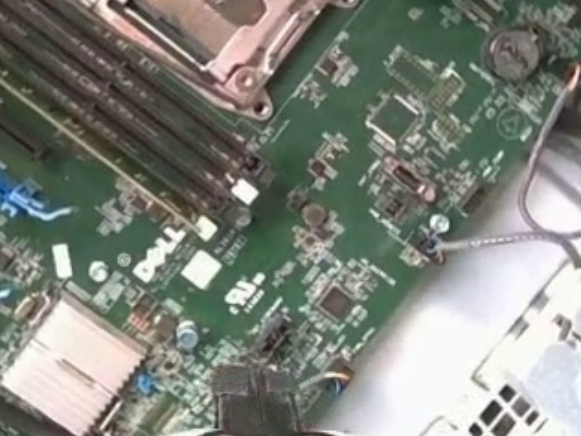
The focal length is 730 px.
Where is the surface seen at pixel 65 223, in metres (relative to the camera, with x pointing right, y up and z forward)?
(-0.092, -0.002, 0.288)

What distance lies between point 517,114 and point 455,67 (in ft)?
0.108

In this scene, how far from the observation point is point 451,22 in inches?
11.55

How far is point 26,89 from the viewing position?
274mm

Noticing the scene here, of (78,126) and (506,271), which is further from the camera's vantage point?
(506,271)

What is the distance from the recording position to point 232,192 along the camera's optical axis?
10.96 inches

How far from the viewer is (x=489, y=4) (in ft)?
0.965

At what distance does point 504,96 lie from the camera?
0.302 metres

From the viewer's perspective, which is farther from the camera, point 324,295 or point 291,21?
point 324,295

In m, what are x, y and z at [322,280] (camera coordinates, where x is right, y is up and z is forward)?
(0.013, -0.025, 0.306)

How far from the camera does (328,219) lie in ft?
0.989

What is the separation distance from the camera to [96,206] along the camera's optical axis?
0.289 meters

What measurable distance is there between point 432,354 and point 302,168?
0.353 ft

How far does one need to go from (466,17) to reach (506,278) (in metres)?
0.116

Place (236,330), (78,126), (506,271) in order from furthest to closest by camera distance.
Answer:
(506,271) > (236,330) > (78,126)

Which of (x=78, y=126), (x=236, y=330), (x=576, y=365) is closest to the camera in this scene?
(x=576, y=365)

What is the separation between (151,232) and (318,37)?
0.104 meters

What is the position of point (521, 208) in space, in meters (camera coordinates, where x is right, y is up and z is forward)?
(0.090, 0.004, 0.295)

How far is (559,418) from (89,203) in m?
0.185

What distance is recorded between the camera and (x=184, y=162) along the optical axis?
0.287 metres

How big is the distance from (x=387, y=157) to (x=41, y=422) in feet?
0.593

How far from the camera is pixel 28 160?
0.281 meters

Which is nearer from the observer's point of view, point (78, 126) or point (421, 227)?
point (78, 126)
